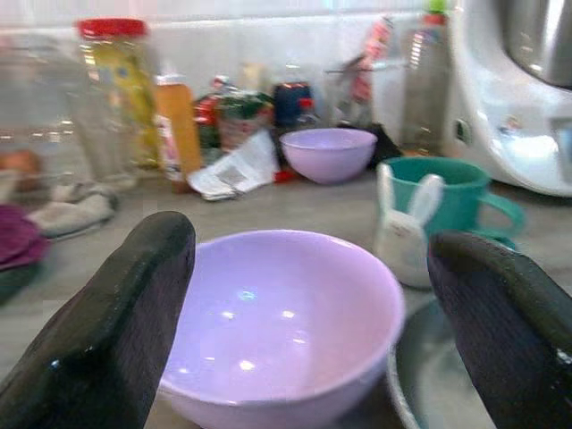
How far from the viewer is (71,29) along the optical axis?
0.62 m

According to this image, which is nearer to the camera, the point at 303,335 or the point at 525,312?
the point at 525,312

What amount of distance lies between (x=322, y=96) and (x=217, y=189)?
0.28 m

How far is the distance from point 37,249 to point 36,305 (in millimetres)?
56

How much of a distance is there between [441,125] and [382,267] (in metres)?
0.50

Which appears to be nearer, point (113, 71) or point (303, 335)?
point (303, 335)

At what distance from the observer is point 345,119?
2.138 feet

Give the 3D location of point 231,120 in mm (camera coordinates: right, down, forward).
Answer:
(-92, -142, 552)

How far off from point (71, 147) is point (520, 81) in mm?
667

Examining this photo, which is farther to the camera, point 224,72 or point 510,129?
point 224,72

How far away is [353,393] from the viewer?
6.10 inches

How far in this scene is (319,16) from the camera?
0.66 meters

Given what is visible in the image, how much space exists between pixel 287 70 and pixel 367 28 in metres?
0.17

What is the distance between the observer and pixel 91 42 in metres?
0.57

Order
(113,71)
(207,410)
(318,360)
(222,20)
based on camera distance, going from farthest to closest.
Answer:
(222,20) > (113,71) > (318,360) > (207,410)

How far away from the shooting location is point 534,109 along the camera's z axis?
463 mm

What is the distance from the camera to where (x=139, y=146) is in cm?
62.3

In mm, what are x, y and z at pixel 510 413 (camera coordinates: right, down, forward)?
(42, 39, 70)

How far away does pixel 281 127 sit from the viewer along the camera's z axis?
635 millimetres

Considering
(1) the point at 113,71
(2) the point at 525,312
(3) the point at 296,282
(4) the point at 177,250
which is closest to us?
(2) the point at 525,312

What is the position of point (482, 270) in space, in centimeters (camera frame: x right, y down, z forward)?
(4.1, 1.2, 7.7)

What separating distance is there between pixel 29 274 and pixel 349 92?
54.4 centimetres

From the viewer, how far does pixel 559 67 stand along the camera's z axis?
0.47 m
